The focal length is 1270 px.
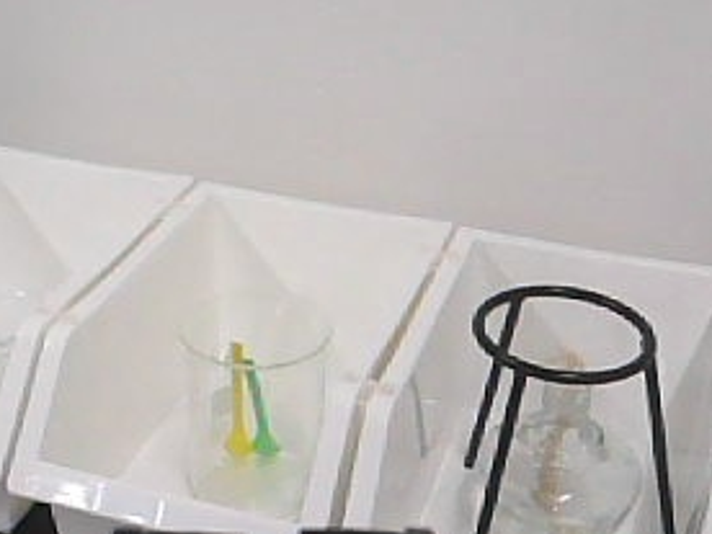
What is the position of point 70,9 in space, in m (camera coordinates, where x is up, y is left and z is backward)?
(0.161, 0.178, -0.792)

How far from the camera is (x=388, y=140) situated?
2.515 feet

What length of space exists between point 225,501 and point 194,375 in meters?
0.083

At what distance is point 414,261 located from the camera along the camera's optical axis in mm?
715

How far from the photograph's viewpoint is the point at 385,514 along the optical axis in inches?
21.97

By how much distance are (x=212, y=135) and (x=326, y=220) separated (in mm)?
121

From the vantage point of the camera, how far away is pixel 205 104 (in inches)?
31.24

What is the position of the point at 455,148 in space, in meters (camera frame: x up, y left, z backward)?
(0.069, -0.058, -0.755)

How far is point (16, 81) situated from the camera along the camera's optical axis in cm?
83.0

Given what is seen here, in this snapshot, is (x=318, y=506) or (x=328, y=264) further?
(x=328, y=264)

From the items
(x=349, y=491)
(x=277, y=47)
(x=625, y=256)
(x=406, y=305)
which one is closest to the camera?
(x=349, y=491)

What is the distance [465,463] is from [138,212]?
0.252 meters

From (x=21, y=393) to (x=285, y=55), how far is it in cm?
27.7

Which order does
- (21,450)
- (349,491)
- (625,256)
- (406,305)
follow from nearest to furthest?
(349,491), (21,450), (406,305), (625,256)

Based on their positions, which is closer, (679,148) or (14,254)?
(679,148)

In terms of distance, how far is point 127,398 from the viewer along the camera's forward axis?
662mm

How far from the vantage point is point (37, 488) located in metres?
0.573

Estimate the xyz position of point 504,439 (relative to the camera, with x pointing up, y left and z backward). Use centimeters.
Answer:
(-7.6, -6.4, -56.1)

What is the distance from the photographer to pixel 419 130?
29.80 inches

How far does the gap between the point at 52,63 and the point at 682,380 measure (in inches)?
17.01

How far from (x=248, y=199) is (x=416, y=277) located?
132 mm

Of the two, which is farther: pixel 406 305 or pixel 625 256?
pixel 625 256

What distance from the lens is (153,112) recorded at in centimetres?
80.7
